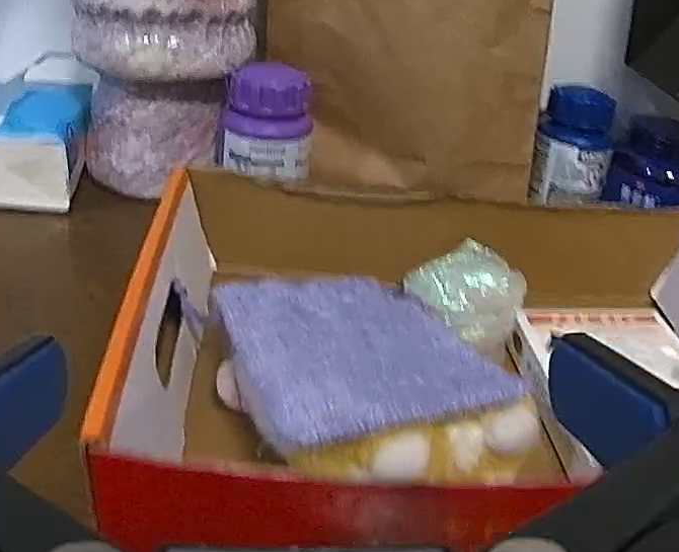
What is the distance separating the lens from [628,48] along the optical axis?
556 mm

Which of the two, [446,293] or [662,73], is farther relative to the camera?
[662,73]

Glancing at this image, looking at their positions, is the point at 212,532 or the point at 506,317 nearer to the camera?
the point at 212,532

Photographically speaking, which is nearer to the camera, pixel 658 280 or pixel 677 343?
pixel 677 343

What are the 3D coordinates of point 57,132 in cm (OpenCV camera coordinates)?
(-18.9, -9.2, 47.5)

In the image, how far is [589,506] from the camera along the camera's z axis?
0.07m

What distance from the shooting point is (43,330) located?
384mm

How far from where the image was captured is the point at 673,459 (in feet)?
0.27

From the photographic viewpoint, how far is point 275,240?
44.2 centimetres

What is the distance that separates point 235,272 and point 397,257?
0.10 m

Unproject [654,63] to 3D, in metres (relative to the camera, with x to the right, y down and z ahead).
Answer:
(0.234, -0.150, 0.509)

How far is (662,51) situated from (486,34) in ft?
0.43

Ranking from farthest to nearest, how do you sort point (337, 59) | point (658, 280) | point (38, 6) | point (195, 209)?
1. point (38, 6)
2. point (337, 59)
3. point (658, 280)
4. point (195, 209)

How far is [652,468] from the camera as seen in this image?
7.9 cm

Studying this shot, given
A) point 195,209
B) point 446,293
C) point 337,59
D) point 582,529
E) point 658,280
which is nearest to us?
point 582,529

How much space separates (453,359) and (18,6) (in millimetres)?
491

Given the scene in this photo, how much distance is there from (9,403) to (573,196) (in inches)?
19.97

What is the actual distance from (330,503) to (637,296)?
0.32 m

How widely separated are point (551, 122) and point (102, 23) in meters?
0.34

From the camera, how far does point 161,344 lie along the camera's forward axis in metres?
0.32

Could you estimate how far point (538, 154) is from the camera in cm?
55.9

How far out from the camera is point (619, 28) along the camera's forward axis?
21.96 inches

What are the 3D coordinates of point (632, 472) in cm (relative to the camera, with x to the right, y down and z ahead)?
(3.3, 2.3, 7.9)
